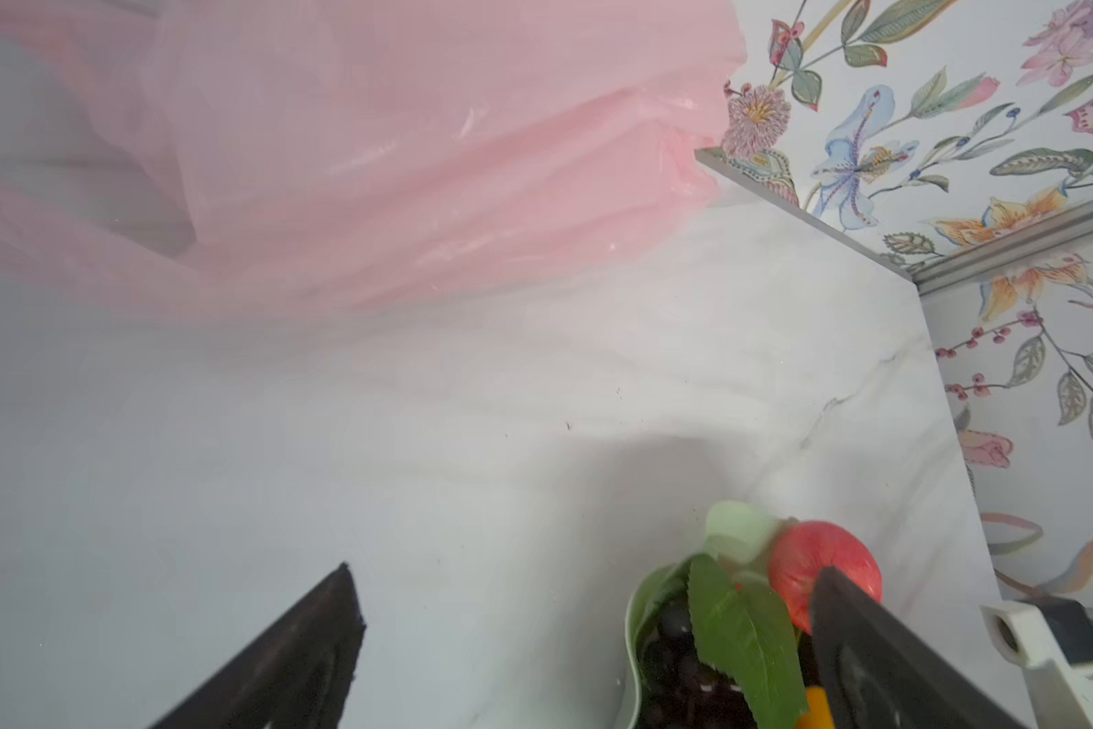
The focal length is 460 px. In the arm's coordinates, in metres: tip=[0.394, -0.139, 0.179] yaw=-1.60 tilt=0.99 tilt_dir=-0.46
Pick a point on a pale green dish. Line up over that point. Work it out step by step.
Pale green dish: at (741, 531)
Where the gripper would land: (394, 570)
Offset right in the picture: about 0.187 m
Offset up in the picture: about 0.015 m
Picture right, in the arm's axes = (cos(yaw), sin(yaw)) = (cos(-1.60), sin(-1.60)) = (-0.029, -1.000)
Picture up, in the arm's axes = (-sin(yaw), cos(yaw)) = (1.000, -0.029)
Move = offset right * picture right + offset up * picture up = 0.187 * (-0.029, -1.000) + 0.015 * (1.000, -0.029) = (0.010, -0.187) m
New position = tip + move = (0.394, -0.139) + (0.010, -0.187) = (0.404, -0.326) m
Length of the move = sqrt(0.010^2 + (-0.187)^2) = 0.187 m
Lined up already (within 0.02 m)? 0.187 >= 0.02, so no
